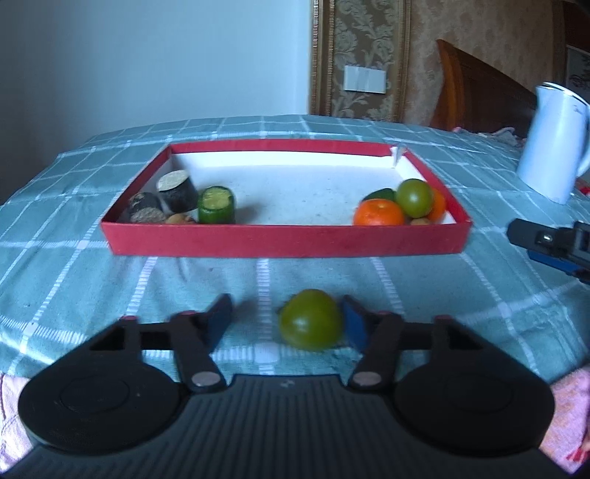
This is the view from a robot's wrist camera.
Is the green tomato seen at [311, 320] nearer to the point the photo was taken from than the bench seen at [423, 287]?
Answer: yes
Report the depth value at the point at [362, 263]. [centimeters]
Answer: 20.5 cm
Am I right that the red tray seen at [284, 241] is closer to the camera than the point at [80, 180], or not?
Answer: yes
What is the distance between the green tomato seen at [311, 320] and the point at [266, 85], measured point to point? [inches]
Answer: 33.0 in
